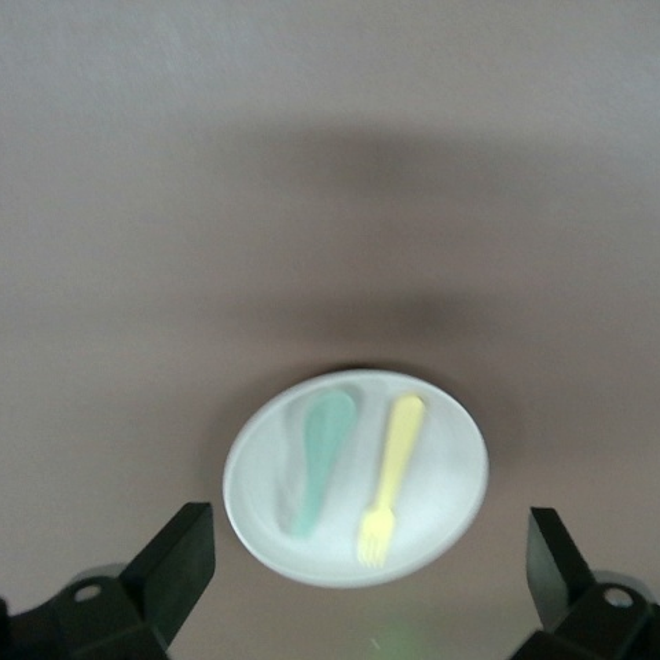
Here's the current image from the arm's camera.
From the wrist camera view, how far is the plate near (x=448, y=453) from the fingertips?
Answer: about 10.7 in
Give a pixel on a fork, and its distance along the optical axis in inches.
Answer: (x=391, y=473), 16.7 in
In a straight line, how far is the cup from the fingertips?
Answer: can't see any cup
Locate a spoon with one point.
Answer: (x=319, y=461)
